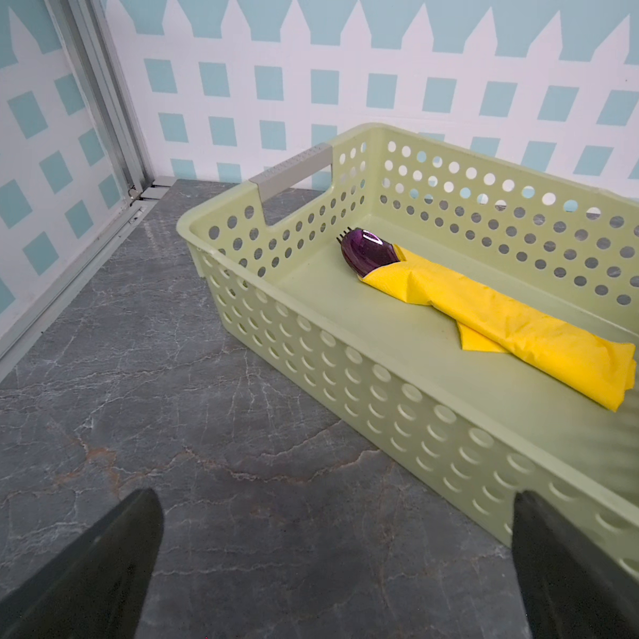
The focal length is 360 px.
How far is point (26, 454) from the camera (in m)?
0.20
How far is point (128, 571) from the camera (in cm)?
8.2
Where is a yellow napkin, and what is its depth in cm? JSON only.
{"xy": [591, 362], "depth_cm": 22.3}
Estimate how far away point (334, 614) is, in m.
0.15
